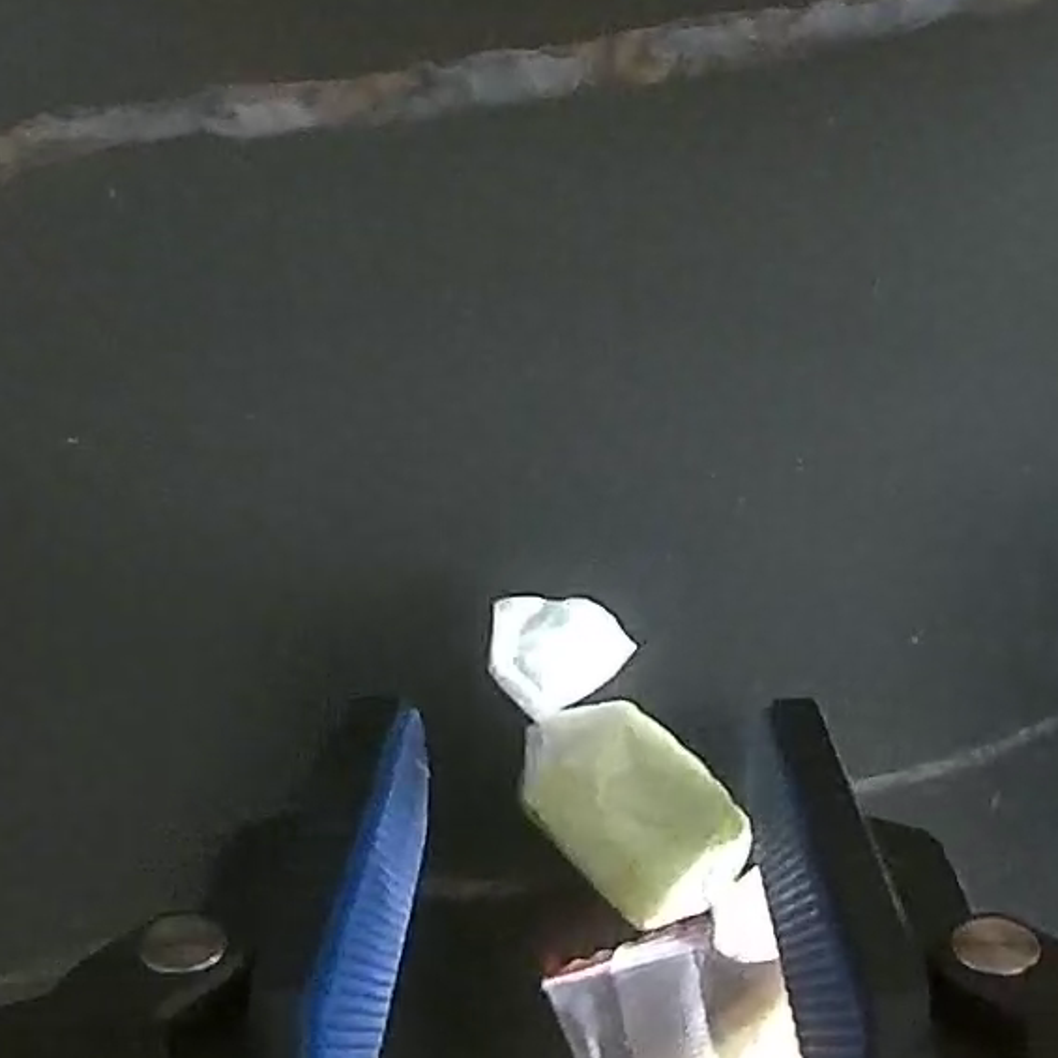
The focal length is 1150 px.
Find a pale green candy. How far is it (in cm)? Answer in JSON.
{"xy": [635, 809], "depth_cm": 12.4}
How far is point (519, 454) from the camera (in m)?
0.14
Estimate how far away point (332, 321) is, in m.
0.14
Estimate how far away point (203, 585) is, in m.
0.14
